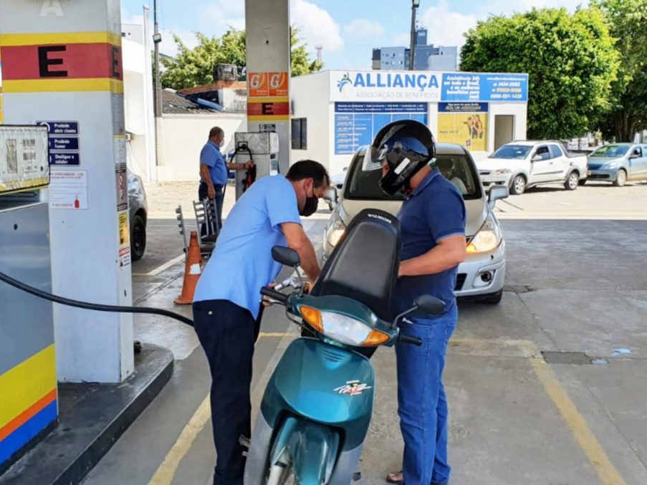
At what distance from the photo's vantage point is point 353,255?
3.11 metres

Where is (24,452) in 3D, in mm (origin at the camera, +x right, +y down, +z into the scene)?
(-1566, 1099, 3657)

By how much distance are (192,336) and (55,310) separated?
198 centimetres

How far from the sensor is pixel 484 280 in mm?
7290

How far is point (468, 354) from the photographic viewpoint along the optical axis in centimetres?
617

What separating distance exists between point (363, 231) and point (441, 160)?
5.65 metres

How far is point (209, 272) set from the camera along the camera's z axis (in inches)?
135

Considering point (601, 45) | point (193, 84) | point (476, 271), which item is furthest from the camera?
point (193, 84)

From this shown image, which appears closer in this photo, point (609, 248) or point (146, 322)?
point (146, 322)

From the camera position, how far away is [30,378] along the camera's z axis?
144 inches

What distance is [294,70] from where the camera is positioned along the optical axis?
1871 inches

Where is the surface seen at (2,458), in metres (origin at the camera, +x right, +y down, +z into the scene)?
(-1.58, 1.06, 3.44)

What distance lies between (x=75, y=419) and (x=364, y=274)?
217cm

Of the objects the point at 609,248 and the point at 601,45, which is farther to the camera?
the point at 601,45

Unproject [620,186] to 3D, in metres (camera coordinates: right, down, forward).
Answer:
(10.24, -1.95, 25.36)

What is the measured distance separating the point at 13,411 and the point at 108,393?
1.12 m

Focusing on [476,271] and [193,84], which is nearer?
[476,271]

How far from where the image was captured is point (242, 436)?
346cm

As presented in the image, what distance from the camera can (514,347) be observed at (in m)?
6.40

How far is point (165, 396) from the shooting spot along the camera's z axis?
199 inches

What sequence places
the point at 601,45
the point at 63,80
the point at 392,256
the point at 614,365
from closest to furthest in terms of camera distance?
1. the point at 392,256
2. the point at 63,80
3. the point at 614,365
4. the point at 601,45

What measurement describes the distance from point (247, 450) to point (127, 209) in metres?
2.15

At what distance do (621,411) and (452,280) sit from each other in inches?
85.8
